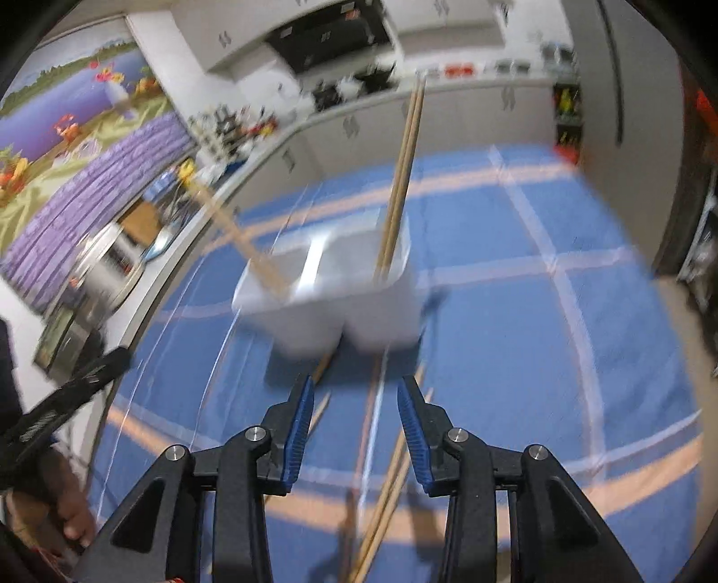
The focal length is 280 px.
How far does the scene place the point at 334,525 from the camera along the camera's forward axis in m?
0.166

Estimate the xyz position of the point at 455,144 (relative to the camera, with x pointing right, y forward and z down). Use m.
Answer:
(0.755, 1.691, -1.244)

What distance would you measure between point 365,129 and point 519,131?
1.181 m

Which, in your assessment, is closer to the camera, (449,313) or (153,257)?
(449,313)

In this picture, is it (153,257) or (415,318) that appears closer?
(415,318)

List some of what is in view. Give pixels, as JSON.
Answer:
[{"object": "purple floral wall mural", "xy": [81, 148]}]

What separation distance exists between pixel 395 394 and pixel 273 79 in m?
2.799

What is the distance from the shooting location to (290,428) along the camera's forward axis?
0.084 m

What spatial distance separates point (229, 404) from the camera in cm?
27.6

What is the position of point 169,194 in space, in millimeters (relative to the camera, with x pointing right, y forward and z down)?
(-1147, 1322, -719)

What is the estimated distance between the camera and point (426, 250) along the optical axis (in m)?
0.312

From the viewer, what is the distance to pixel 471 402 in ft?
0.630

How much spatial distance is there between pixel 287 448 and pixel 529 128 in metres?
2.341

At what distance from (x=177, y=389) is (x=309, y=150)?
6.848 feet

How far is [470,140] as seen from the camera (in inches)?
64.20

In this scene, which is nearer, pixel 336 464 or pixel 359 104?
pixel 336 464

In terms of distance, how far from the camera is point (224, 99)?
5.550 feet

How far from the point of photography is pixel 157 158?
117.6cm
